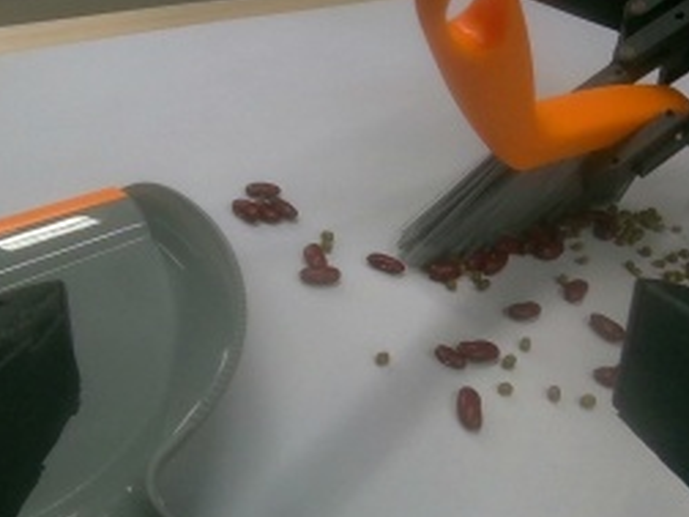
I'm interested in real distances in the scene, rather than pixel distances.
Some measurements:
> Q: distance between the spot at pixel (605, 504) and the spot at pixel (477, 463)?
1.5 inches
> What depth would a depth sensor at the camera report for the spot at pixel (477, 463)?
7.4 inches
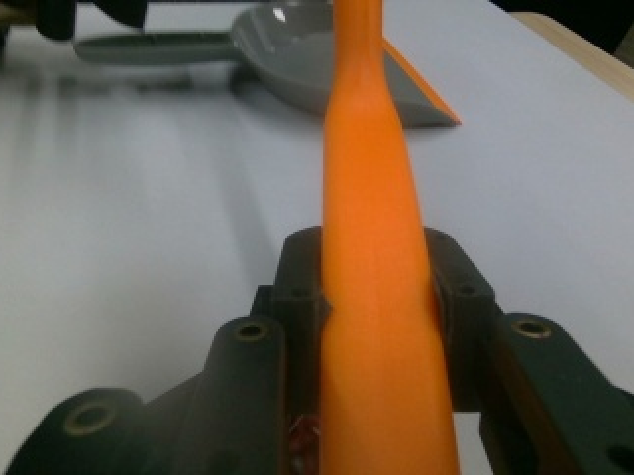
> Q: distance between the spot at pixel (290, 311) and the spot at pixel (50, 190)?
8.8 inches
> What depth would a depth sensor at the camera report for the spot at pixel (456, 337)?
2.9 inches
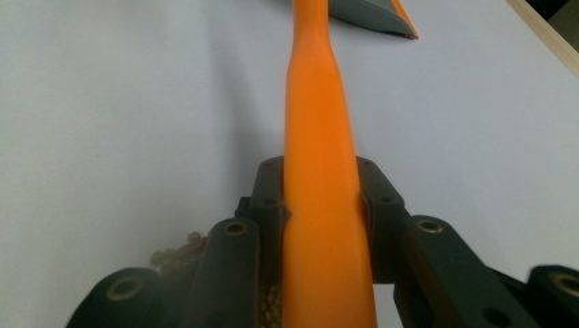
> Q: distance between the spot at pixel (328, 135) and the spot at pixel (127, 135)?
4.7 inches
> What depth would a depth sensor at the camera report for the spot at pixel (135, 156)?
5.9 inches
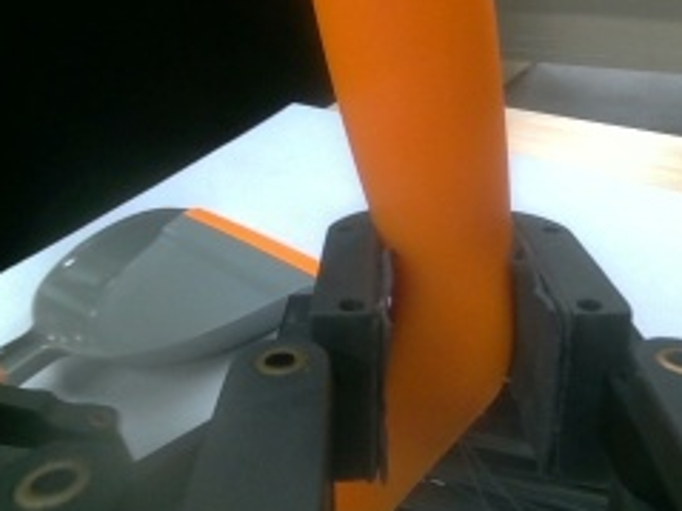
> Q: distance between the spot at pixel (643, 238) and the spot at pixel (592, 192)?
2.2 inches
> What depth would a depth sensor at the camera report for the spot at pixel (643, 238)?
13.5 inches
